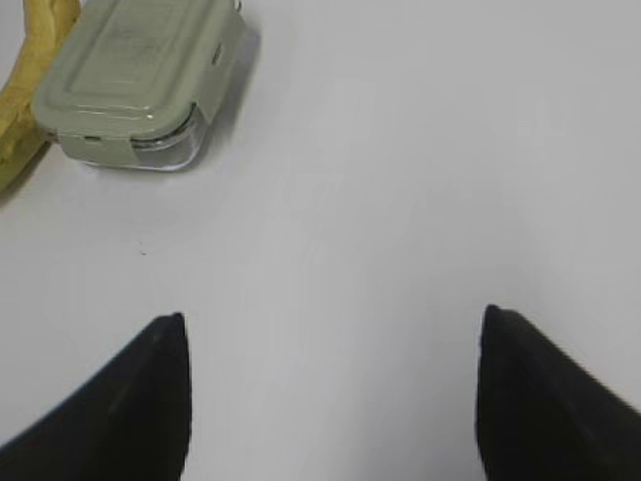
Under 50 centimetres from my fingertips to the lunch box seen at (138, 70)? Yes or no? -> yes
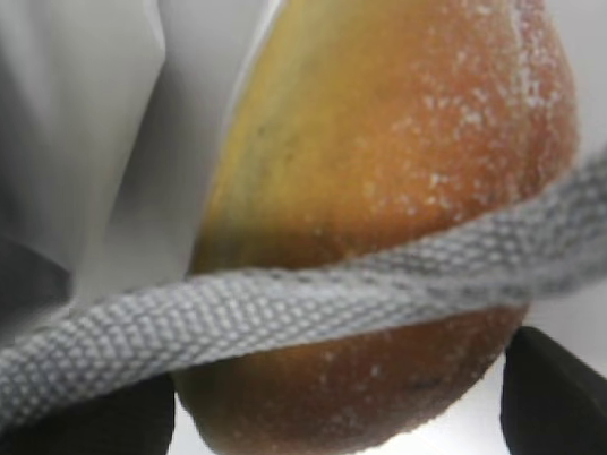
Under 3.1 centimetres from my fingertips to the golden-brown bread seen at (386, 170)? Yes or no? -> no
